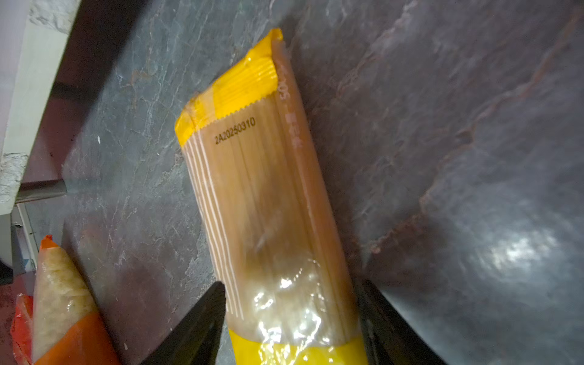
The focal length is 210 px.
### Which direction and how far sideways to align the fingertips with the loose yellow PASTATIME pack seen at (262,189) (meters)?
0.010 m left

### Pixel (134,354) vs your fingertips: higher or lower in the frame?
lower

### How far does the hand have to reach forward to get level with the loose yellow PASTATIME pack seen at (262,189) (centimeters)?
1.9 cm

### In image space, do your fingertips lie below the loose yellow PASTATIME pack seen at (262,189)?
yes

